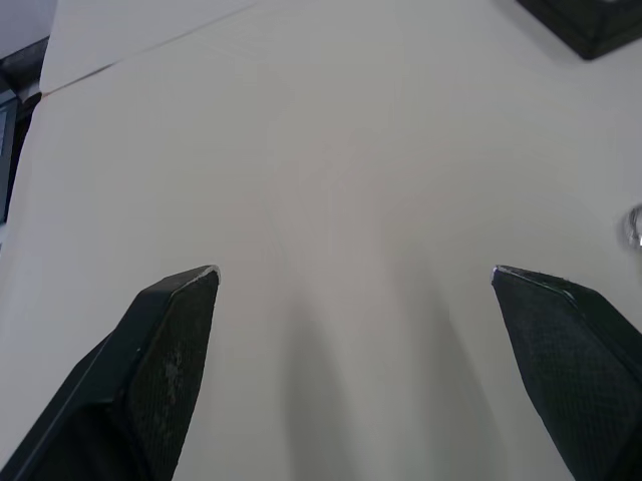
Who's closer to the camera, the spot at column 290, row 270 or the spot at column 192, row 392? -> the spot at column 192, row 392
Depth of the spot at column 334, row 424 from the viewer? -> 0.119 metres
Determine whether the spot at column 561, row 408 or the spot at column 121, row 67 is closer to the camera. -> the spot at column 561, row 408
